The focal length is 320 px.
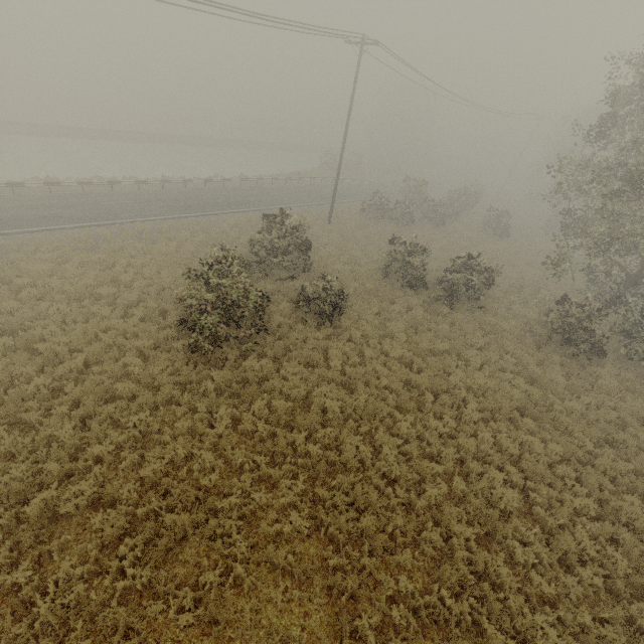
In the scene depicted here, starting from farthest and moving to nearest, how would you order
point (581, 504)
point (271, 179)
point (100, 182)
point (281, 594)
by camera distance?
point (271, 179)
point (100, 182)
point (581, 504)
point (281, 594)

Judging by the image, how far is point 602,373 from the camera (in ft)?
45.2

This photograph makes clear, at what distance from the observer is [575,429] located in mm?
10945

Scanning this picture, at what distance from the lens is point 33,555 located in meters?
6.36

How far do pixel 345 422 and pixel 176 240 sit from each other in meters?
15.2

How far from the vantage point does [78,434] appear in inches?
327

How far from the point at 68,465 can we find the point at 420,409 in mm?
10099

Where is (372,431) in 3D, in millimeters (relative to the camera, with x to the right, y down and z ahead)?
(1545, 3319, 9789)

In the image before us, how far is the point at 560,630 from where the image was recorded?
20.8ft

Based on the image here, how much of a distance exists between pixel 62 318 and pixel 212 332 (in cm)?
627

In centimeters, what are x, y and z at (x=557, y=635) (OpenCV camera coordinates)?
(470, 624, 641)

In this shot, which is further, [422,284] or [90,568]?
[422,284]

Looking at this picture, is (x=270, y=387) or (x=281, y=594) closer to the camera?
(x=281, y=594)

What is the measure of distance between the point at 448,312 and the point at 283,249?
30.5 ft

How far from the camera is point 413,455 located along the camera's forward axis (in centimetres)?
945

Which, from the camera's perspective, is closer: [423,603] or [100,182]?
[423,603]

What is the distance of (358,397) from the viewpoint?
11008 millimetres

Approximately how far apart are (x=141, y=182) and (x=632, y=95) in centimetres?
3096

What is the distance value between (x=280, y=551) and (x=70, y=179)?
32348mm

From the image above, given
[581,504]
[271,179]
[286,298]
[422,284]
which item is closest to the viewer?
[581,504]

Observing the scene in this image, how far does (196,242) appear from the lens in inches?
779

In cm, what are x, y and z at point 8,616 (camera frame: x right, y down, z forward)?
(-530, 498, 545)
